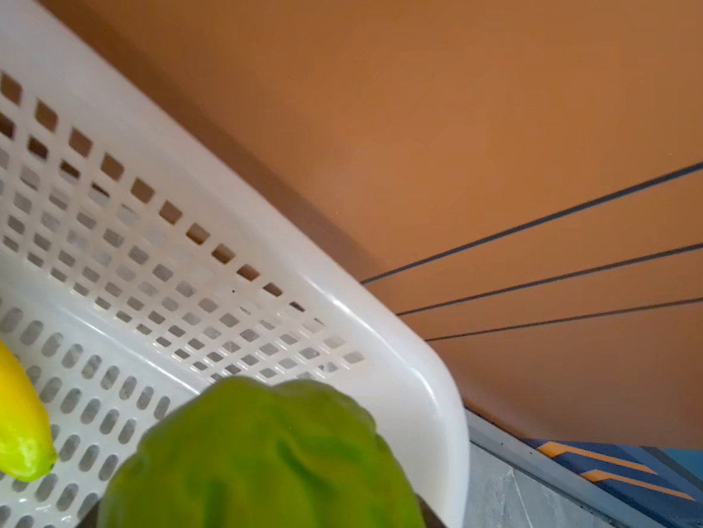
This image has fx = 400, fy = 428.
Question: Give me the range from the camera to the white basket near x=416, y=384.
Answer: 158 mm

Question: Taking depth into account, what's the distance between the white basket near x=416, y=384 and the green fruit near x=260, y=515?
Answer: 105 mm

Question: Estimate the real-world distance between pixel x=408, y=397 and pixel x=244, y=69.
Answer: 125 mm

